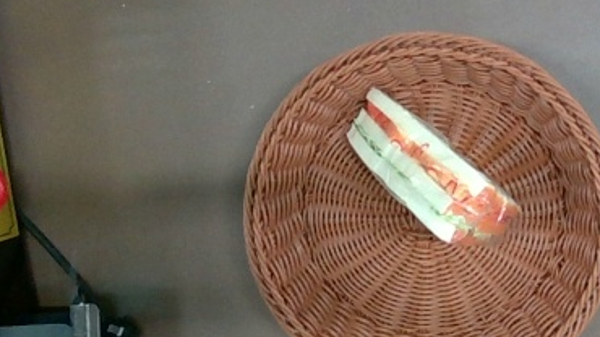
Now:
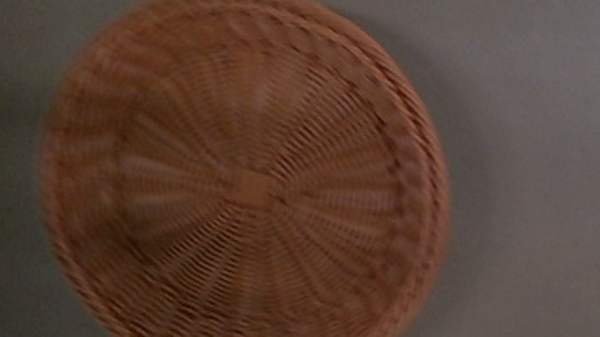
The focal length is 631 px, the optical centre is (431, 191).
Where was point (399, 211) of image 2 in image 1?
[565, 211]
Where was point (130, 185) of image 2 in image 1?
[317, 231]
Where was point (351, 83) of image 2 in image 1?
[503, 103]
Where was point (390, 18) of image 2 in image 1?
[526, 39]
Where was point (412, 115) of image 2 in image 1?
[568, 121]
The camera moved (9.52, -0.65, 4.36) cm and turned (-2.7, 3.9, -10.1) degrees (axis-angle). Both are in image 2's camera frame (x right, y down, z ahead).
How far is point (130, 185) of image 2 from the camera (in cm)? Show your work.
Same point in image 1: (317, 231)
Lens distortion: small
With the camera's turn undone = (317, 231) rotated by (2.7, -3.9, 10.1) degrees = (270, 177)
Shift in x = 270 − 130 = 140 px
Pixels from centre = 270 − 431 = -161 px
Depth = (focal length × move right − pixels from centre × move ahead) ÷ shift = (631 × 9.52 − (-161) × 4.36) ÷ 140 = (6007.12 − (-701.96)) ÷ 140 = 6709.08 ÷ 140 = 47.9 cm
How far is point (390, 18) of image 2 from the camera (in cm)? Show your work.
Same point in image 1: (526, 39)
Lens distortion: small
With the camera's turn undone = (526, 39) rotated by (2.7, -3.9, 10.1) degrees = (511, 24)
Shift in x = 511 − 390 = 121 px
Pixels from centre = 511 − 431 = 80 px
Depth = (focal length × move right − pixels from centre × move ahead) ÷ shift = (631 × 9.52 − 80 × 4.36) ÷ 121 = (6007.12 − 348.8) ÷ 121 = 5658.32 ÷ 121 = 46.8 cm
